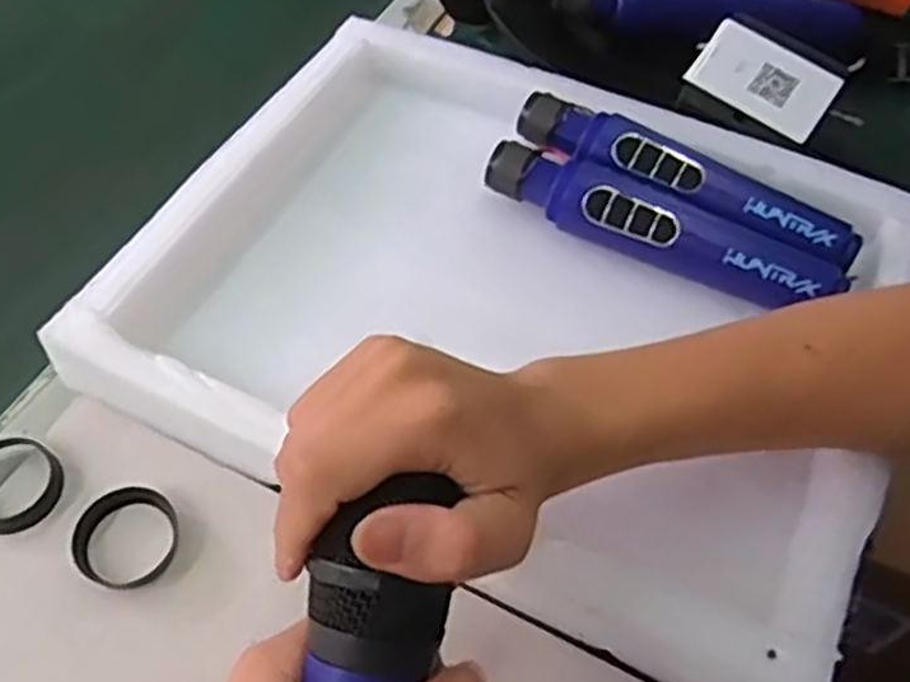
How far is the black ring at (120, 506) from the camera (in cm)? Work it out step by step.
Endpoints: (70, 539), (180, 539)
Physical size ≈ 4.8 cm
Size in pixels = 180 − 70 = 110 px
Focal length ≈ 880 px
Depth = focal length × physical size ÷ size in pixels = 880 × 4.8 ÷ 110 = 38.4 cm
